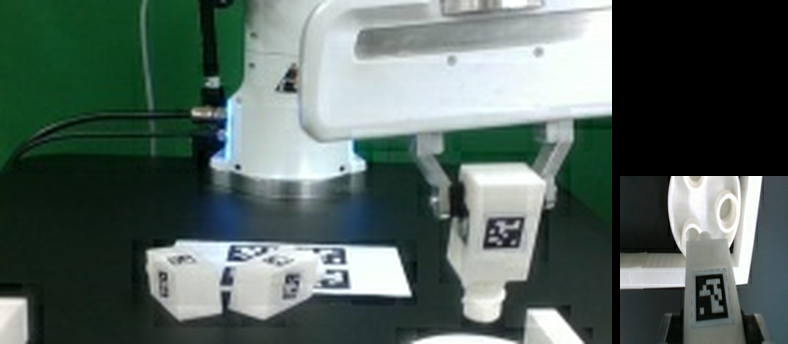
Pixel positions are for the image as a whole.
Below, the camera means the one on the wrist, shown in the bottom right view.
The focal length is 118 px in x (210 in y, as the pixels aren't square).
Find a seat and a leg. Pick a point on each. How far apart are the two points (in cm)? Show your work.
Seat: pixel (701, 206), depth ≈ 18.6 cm
Leg: pixel (734, 213), depth ≈ 18.1 cm
Offset in the image plane ≈ 5.1 cm
Depth offset = 18.6 - 18.1 = 0.5 cm
Straight-line distance = √(offset in the image plane² + depth offset²) = √(5.1² + 0.5²) = 5.1 cm
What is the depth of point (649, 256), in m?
0.19
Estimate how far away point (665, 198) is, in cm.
18.3
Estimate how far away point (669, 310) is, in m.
0.23
